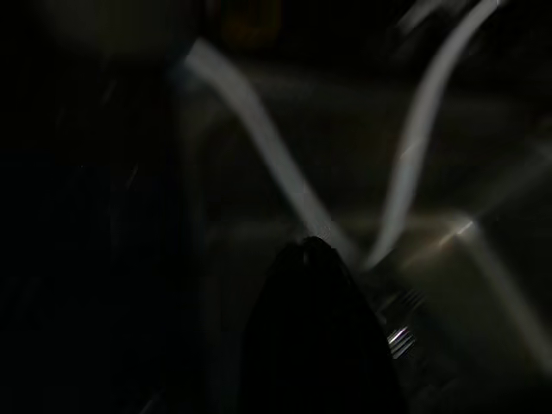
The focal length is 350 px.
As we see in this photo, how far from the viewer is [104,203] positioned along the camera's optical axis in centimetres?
17.7

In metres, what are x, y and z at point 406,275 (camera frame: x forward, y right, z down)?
(0.508, 0.187, 0.100)

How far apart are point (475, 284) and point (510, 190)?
15.1cm

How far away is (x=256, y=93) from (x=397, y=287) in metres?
0.33

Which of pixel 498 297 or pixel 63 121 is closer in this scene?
pixel 63 121

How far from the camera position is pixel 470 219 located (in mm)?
565

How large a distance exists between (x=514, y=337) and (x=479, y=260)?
0.12 meters

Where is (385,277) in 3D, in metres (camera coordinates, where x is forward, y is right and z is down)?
(0.495, 0.153, 0.100)

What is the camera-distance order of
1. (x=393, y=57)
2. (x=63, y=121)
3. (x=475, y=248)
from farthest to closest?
(x=475, y=248)
(x=393, y=57)
(x=63, y=121)

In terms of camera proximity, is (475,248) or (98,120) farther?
(475,248)

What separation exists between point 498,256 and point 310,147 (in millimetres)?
373

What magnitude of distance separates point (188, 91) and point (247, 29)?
0.10 meters

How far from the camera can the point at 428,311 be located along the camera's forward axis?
1.572 ft

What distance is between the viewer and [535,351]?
47.7cm

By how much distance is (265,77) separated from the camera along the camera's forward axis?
32.0 cm

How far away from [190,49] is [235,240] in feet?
0.75

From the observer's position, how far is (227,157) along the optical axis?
34.9 cm

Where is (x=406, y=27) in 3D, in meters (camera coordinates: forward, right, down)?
(0.395, 0.146, -0.204)

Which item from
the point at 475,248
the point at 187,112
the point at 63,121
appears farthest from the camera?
the point at 475,248

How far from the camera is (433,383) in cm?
41.4

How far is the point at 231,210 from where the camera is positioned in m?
0.43

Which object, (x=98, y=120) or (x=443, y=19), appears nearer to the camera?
(x=98, y=120)

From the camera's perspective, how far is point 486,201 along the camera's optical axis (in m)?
0.54
